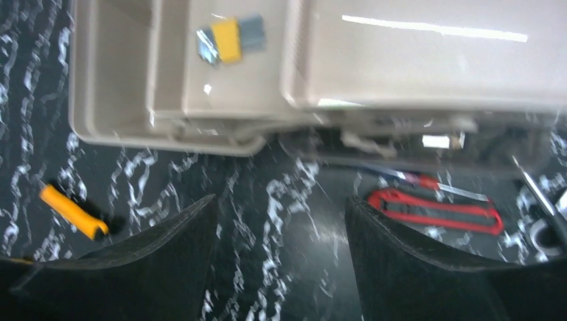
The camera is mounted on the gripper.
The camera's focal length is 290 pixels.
Which way is the red utility knife from the gripper, left or right? right
if the hand moves 9 inches straight ahead, does it still fall short of the red utility knife
(yes/no) No
